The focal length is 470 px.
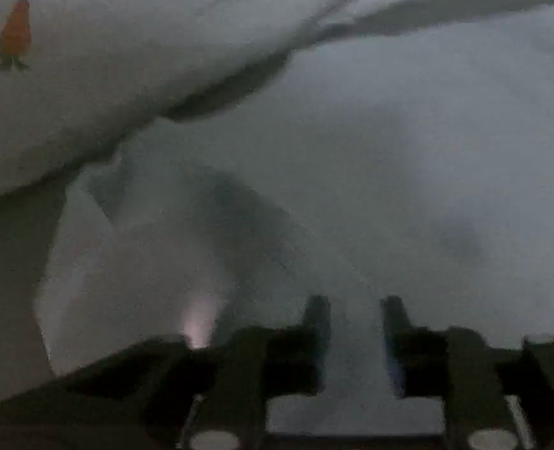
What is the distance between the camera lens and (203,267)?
22.7 cm

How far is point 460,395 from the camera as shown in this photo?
0.217ft

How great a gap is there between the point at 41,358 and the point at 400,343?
27.1 centimetres

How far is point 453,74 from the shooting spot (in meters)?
0.248

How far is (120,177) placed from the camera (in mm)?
321

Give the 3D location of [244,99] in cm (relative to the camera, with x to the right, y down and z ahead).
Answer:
(-2.5, -8.8, 32.7)

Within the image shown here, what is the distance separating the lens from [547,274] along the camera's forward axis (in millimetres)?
165

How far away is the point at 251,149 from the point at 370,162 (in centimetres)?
7.9

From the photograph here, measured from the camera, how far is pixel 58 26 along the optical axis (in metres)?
0.300

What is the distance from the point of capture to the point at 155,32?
1.050 ft

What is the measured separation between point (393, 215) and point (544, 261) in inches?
2.94

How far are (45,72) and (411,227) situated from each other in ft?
0.970

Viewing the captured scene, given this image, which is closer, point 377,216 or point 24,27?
point 377,216

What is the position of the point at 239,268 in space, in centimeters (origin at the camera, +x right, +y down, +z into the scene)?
(-1.8, 2.0, 22.1)

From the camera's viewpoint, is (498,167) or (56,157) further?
(56,157)

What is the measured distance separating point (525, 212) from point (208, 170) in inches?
7.16

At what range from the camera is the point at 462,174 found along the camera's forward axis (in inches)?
8.25

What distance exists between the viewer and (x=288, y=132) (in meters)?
0.279

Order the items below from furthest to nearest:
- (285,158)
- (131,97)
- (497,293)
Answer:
(131,97)
(285,158)
(497,293)

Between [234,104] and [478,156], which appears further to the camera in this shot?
[234,104]

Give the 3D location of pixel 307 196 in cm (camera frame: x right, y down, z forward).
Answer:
(1.6, -1.4, 24.4)

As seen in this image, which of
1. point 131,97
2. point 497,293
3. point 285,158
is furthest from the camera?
point 131,97

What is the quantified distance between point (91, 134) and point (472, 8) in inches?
12.58
